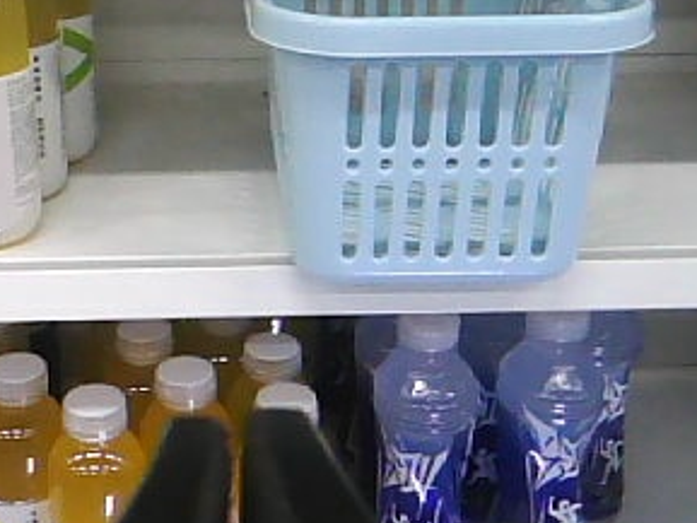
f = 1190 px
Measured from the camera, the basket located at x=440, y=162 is 59.9 centimetres away.
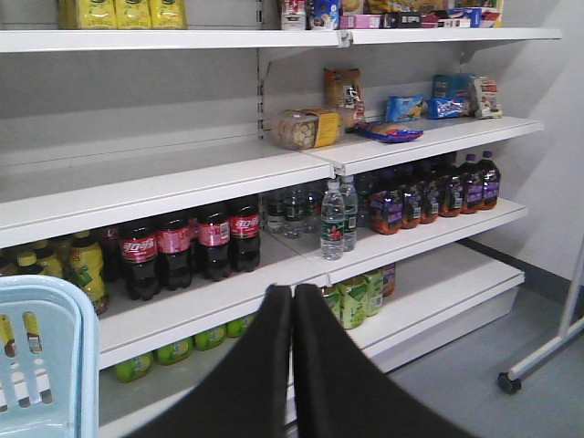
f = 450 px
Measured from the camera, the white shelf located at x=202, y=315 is 100.4 centimetres away.
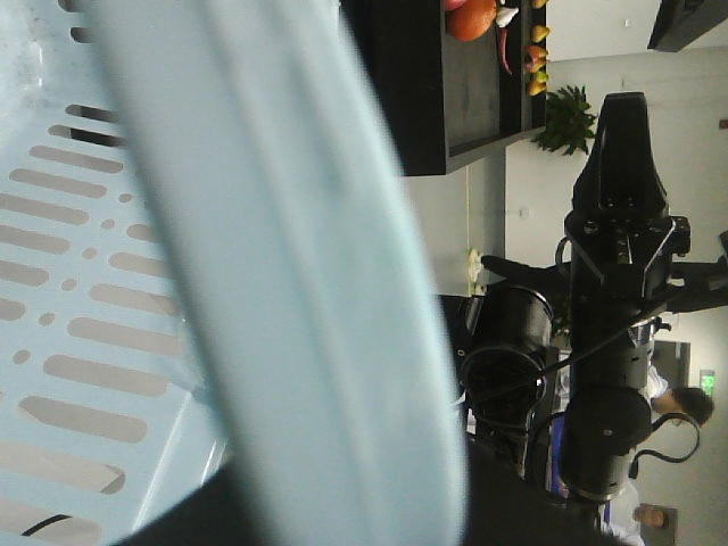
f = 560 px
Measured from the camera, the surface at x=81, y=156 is 29.5 centimetres away.
